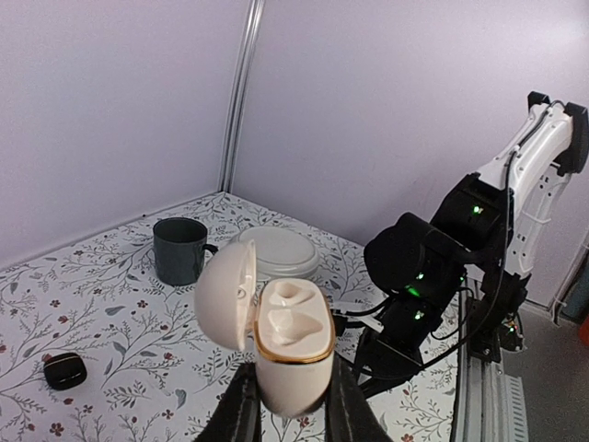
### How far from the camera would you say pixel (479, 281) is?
27.9 in

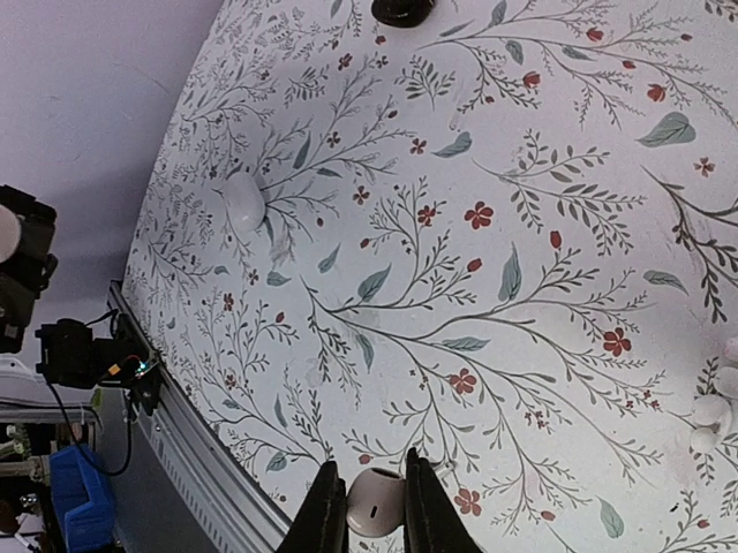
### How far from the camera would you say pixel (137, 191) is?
24.7 in

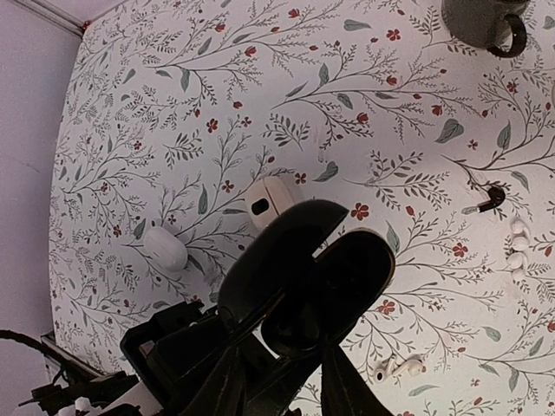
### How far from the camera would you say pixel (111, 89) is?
16.5 in

